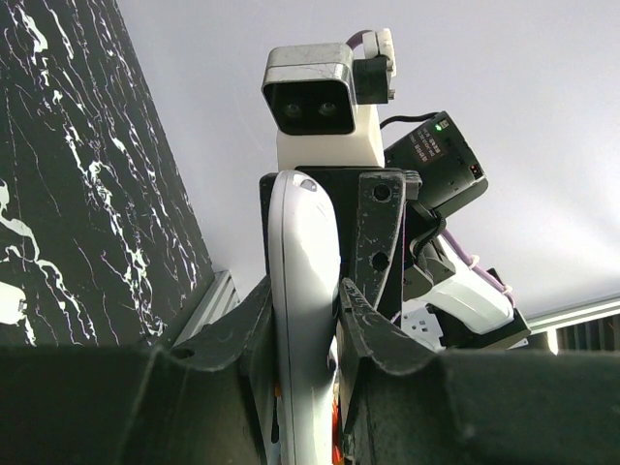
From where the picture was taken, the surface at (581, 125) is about 0.72 meters away.
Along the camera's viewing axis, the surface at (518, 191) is 0.76 meters out.
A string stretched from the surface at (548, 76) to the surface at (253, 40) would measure 0.55 meters.
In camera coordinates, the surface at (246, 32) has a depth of 0.67 meters.
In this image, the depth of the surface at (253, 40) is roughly 0.67 meters.
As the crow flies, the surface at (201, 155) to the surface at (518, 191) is 0.64 meters.
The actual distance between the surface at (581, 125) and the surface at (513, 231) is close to 0.23 meters.
